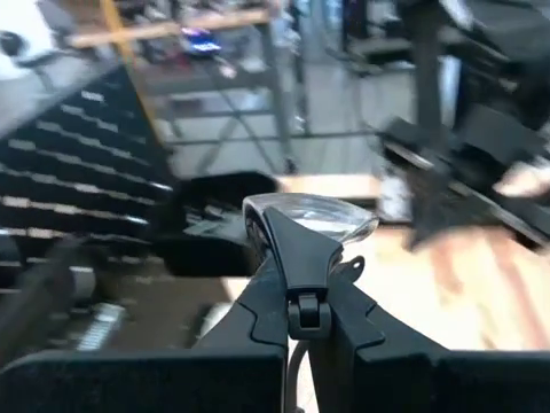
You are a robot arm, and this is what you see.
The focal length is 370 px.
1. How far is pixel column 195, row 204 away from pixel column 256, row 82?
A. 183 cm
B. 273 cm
A.
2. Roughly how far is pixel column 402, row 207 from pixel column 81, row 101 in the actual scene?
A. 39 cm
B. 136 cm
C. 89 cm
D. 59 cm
D.
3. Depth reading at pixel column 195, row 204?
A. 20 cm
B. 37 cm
B.
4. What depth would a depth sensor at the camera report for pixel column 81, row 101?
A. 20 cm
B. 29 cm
B.
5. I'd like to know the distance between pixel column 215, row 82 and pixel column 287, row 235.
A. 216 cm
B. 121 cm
A.
